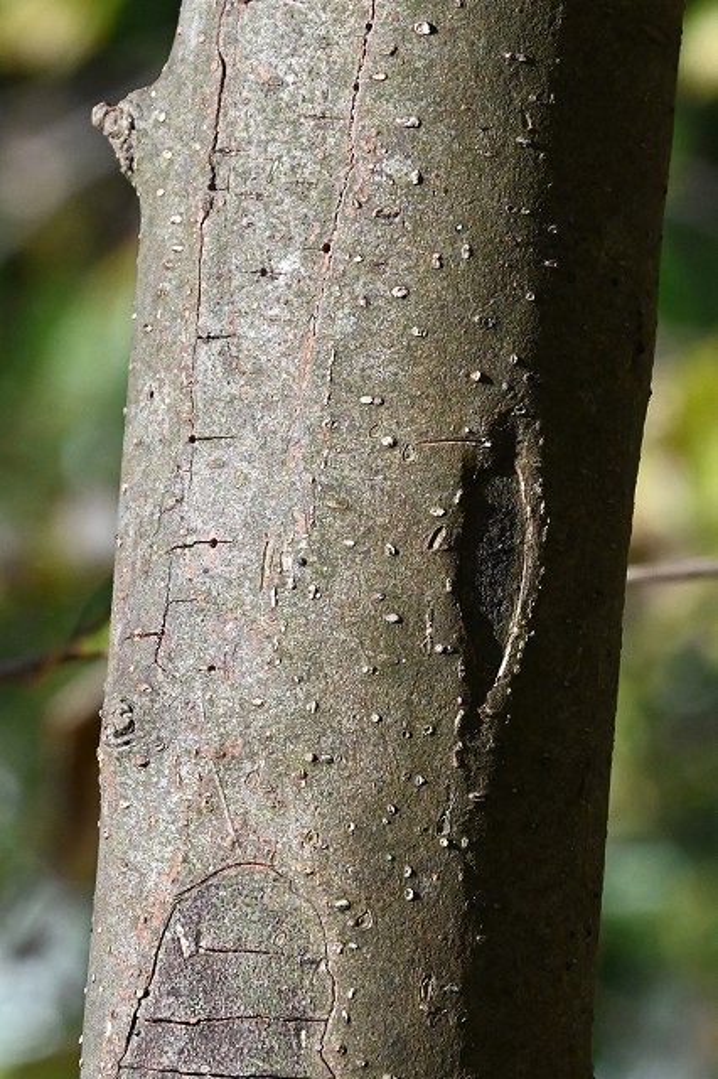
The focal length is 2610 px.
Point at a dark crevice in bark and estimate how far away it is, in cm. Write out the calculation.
Location: (489, 558)
Opposite edges: (479, 703), (496, 430)
Span in pixels = √((496 - 479)² + (703 - 430)²) = 274 px
Physical span ≈ 5.0 cm
Distance = focal length × physical span / span in pixels = 2610 × 5.0 / 274 = 47.6 cm
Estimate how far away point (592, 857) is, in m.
0.49
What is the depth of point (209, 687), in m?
0.48
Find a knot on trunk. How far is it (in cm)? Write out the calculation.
Location: (118, 132)
Opposite edges: (105, 101), (132, 181)
Span in pixels = √((132 - 105)² + (181 - 101)²) = 84 px
Physical span ≈ 1.7 cm
Distance = focal length × physical span / span in pixels = 2610 × 1.7 / 84 = 52.8 cm
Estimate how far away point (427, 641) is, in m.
0.48
